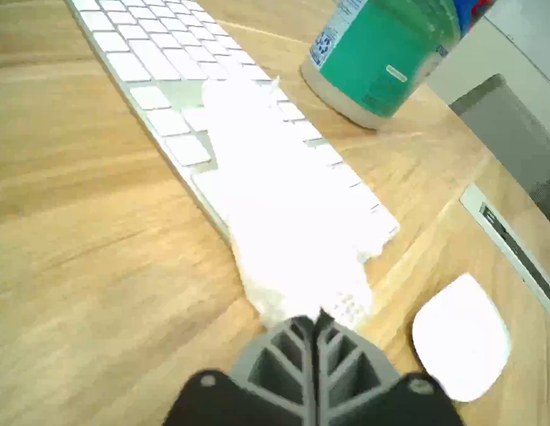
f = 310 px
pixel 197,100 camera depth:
6.7 inches
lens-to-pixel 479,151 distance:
24.8 inches
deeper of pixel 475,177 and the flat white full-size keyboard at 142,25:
pixel 475,177
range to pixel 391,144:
12.4 inches
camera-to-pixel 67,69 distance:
5.7 inches
